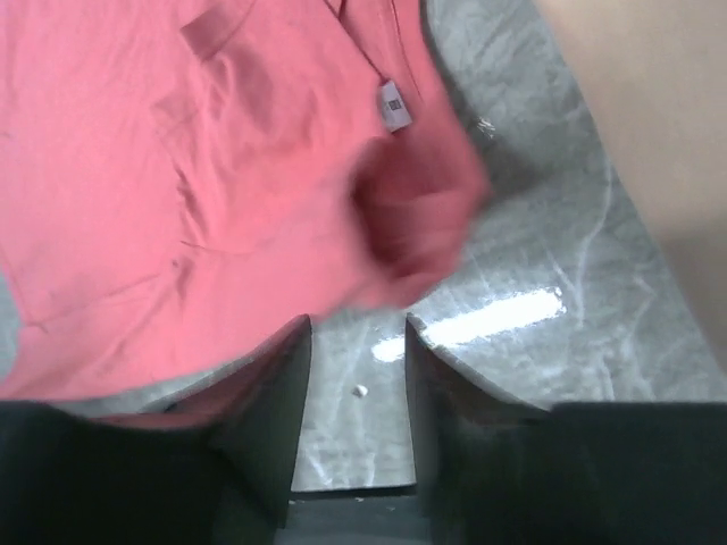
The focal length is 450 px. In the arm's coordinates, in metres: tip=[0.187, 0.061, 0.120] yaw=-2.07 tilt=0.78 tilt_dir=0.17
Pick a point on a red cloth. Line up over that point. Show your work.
Red cloth: at (208, 186)
Where the gripper would land: (475, 253)
Gap right in the picture: about -0.206 m
Gap up in the picture: about 0.024 m
Picture right, in the arm's axes = (cos(yaw), sin(yaw)) = (cos(-2.07), sin(-2.07)) = (-0.479, -0.878)
Picture up, in the arm's axes = (-sin(yaw), cos(yaw)) = (0.878, -0.479)
Move = gap right * picture right + gap up * picture up = -0.206 * (-0.479, -0.878) + 0.024 * (0.878, -0.479) = (0.120, 0.169) m
Target = tip + move = (0.187, 0.061) + (0.120, 0.169) = (0.307, 0.230) m
Distance to move = sqrt(0.120^2 + 0.169^2) = 0.207 m
Already lined up (within 0.02 m)? 0.207 >= 0.02, so no
